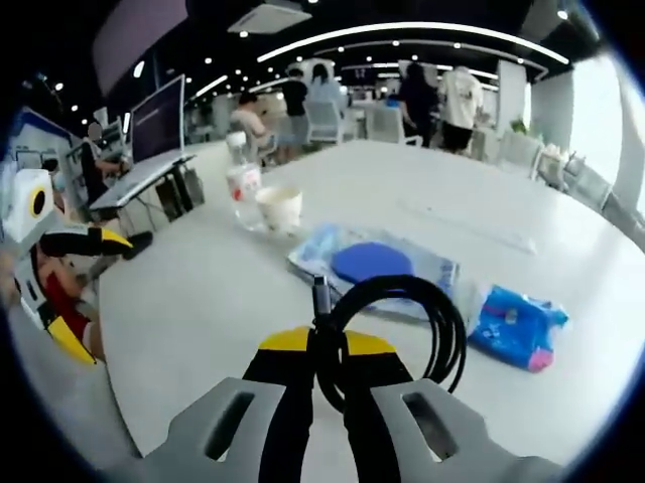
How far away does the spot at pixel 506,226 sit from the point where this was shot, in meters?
About 0.319 meters
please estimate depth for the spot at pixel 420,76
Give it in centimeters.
About 173.2 centimeters
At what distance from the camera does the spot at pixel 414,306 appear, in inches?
About 8.3 inches
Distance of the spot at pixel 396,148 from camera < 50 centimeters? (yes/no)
No
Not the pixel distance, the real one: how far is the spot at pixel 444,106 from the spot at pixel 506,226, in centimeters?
About 227.4 centimeters
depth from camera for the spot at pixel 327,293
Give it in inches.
About 4.9 inches
